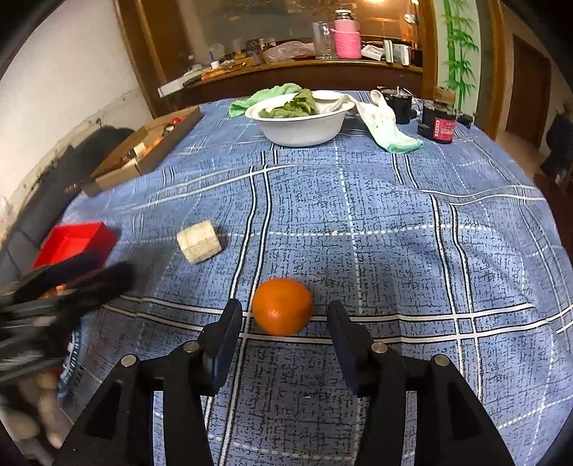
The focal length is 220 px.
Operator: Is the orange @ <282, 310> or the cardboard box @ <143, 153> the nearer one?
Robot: The orange.
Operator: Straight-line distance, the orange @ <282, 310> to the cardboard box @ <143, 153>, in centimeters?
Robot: 40 cm.
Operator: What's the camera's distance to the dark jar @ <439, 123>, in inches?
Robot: 9 in.
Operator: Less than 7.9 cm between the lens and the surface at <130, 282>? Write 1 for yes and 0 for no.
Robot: 0
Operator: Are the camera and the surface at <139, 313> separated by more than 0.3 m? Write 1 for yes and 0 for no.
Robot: 0
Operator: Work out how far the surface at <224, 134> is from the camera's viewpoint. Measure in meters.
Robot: 0.36 m.
